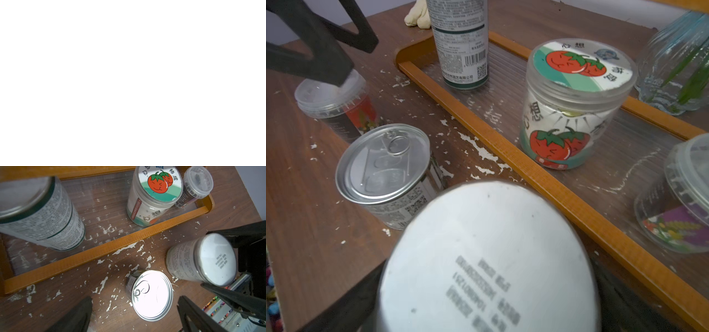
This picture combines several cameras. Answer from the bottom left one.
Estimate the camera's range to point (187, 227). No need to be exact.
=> ~28 centimeters
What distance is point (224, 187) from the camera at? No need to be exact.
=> ~36 centimeters
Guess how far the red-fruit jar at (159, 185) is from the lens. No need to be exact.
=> ~14 centimeters
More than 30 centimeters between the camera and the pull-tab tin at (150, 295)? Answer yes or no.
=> no
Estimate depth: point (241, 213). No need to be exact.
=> ~36 centimeters
